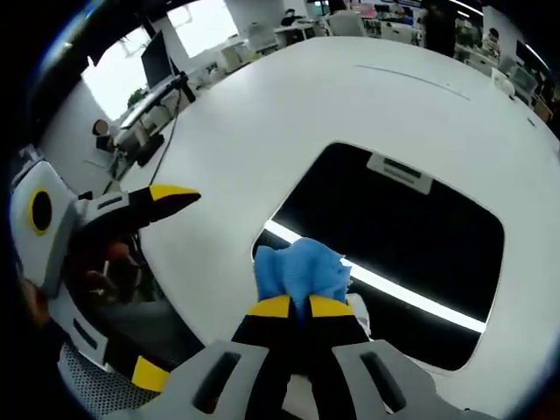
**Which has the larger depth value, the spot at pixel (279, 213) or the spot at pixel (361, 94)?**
spot at pixel (361, 94)

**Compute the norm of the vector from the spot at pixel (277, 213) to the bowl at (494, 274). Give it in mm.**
No bowl in view

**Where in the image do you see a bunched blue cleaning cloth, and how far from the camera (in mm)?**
(297, 269), 110 mm

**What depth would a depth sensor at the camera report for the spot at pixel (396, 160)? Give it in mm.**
166

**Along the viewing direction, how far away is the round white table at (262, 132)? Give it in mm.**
251

